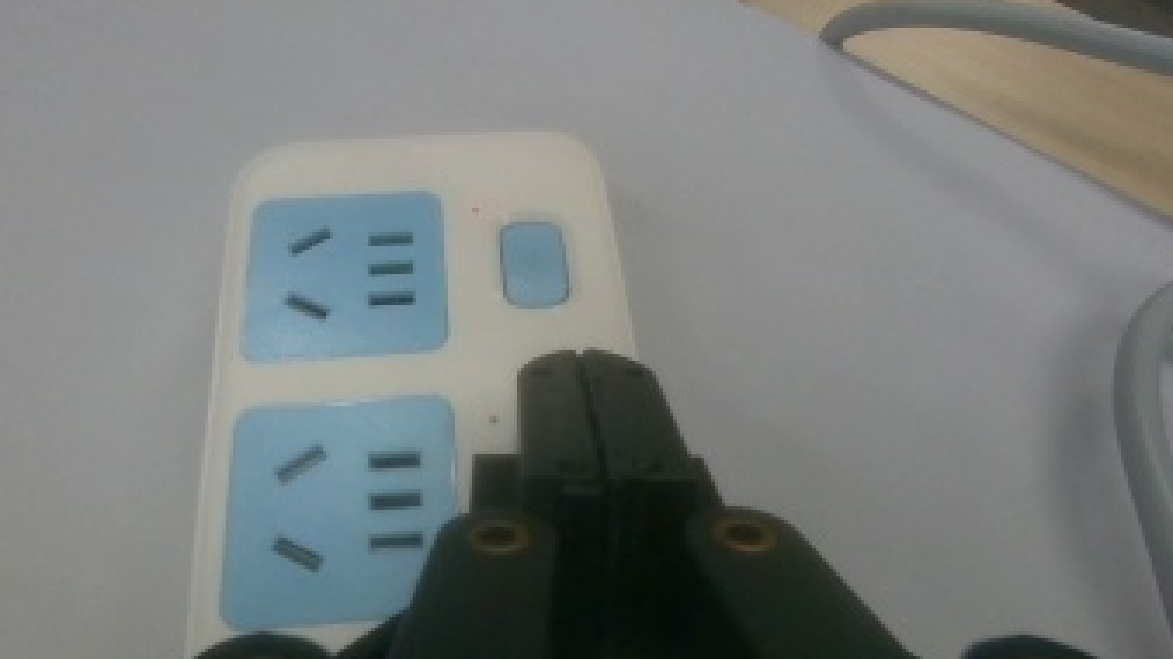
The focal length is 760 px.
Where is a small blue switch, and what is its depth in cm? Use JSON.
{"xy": [529, 261], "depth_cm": 13.5}
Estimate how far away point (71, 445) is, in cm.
14.7
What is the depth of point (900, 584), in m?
0.139
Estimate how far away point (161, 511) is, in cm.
14.2
